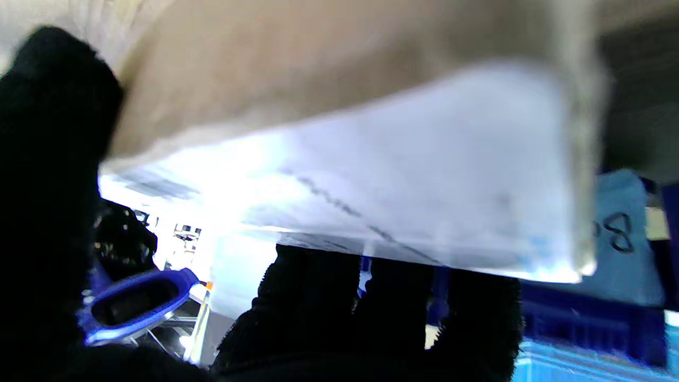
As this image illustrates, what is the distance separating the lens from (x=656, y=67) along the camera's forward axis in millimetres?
135

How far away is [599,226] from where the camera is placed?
219 millimetres

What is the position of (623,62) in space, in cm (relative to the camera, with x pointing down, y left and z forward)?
(-6.4, -14.4, 13.7)

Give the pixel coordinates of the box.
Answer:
[339,133]

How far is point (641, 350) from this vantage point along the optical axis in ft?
0.613

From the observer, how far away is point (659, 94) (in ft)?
0.489

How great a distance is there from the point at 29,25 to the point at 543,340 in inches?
16.65

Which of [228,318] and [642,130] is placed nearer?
[642,130]

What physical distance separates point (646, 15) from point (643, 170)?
165 mm

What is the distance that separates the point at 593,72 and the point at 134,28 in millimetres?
270

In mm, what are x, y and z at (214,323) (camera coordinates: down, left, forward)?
(397, 347, 902)

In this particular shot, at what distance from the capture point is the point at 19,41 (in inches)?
9.00

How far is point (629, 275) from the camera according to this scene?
0.672 ft

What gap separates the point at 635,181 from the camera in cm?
21.4

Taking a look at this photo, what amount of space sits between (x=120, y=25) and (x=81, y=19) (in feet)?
0.096

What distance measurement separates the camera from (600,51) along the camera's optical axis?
134mm

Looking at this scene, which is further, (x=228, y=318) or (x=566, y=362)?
(x=228, y=318)

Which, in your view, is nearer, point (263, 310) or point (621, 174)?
point (263, 310)
